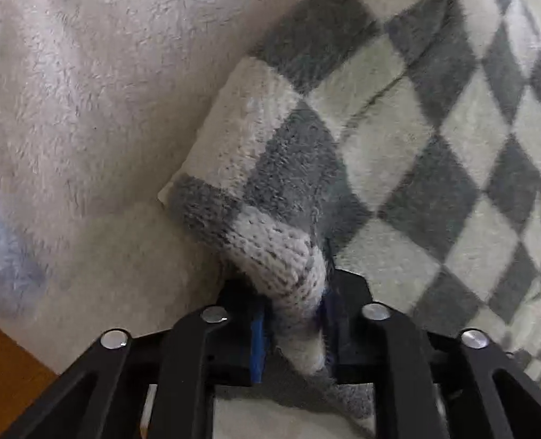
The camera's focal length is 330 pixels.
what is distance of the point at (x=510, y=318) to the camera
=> 17.1 centimeters
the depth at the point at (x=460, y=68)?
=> 12.2 centimeters
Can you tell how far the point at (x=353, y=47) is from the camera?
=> 10.0 centimeters
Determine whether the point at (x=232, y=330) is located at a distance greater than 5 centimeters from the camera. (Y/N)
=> Y
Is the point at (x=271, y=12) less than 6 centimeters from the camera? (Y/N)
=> N
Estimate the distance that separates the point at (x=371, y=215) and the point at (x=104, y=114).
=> 12.1 centimeters
